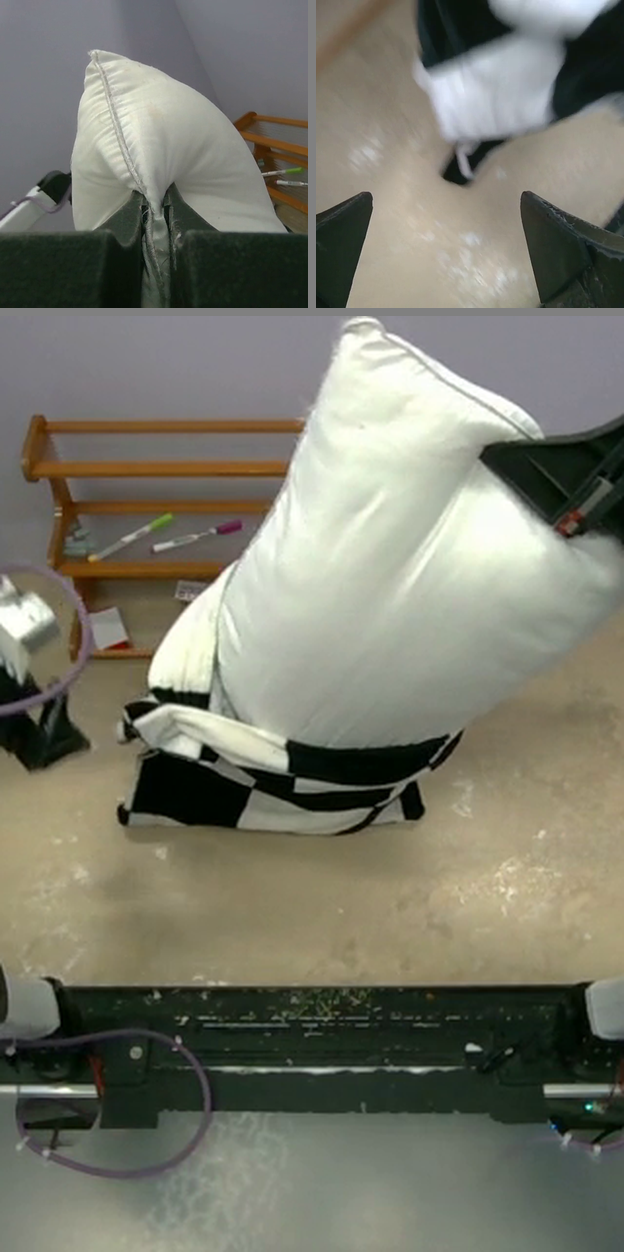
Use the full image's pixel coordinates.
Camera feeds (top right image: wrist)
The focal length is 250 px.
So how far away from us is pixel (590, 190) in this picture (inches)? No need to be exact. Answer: Approx. 16in.
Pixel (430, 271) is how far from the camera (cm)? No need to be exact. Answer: Approx. 38cm.
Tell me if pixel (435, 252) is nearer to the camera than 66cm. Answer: Yes.
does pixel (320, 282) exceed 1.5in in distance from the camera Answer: Yes.
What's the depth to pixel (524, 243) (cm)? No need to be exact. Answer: Approx. 40cm.
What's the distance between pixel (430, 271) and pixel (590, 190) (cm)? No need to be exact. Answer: Approx. 29cm.
